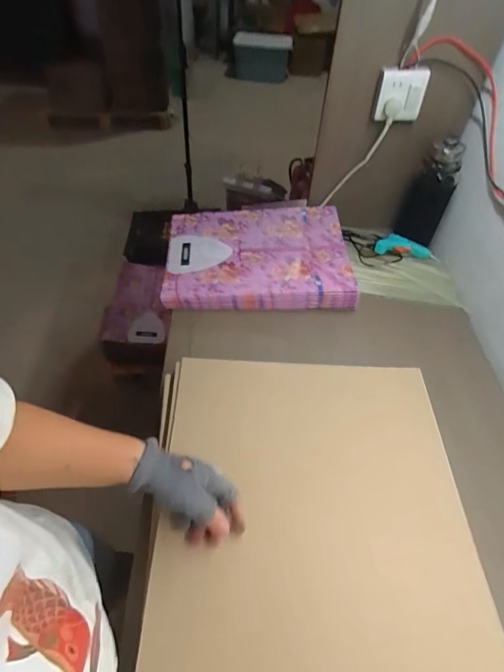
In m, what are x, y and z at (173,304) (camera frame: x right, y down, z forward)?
(-0.161, -0.065, 0.808)

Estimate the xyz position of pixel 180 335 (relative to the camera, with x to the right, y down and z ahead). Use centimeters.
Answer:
(-13.5, -0.1, 74.4)

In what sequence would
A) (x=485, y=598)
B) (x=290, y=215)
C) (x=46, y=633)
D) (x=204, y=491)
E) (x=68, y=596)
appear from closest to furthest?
(x=46, y=633) → (x=68, y=596) → (x=204, y=491) → (x=485, y=598) → (x=290, y=215)

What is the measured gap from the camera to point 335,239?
35.48 inches

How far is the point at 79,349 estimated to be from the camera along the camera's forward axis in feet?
6.398

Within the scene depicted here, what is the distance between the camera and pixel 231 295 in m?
0.786

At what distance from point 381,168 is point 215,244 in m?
0.405

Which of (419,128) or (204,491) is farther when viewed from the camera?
(419,128)

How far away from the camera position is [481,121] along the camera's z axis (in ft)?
2.716

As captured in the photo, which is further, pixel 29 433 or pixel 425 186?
pixel 425 186

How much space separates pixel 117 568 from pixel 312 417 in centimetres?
47.1

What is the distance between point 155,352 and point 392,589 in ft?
3.436

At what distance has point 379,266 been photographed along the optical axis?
0.900 metres

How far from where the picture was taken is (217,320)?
2.565ft

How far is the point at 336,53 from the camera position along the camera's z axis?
73.9cm

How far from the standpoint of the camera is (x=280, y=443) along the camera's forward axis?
0.649m

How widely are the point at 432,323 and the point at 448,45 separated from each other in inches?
19.94

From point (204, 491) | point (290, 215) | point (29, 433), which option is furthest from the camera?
point (290, 215)

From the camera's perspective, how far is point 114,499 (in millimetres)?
761

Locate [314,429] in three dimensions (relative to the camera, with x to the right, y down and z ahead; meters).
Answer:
(0.099, 0.150, 0.642)

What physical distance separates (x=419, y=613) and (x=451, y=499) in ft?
0.493

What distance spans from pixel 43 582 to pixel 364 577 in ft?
1.397

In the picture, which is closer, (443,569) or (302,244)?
(443,569)
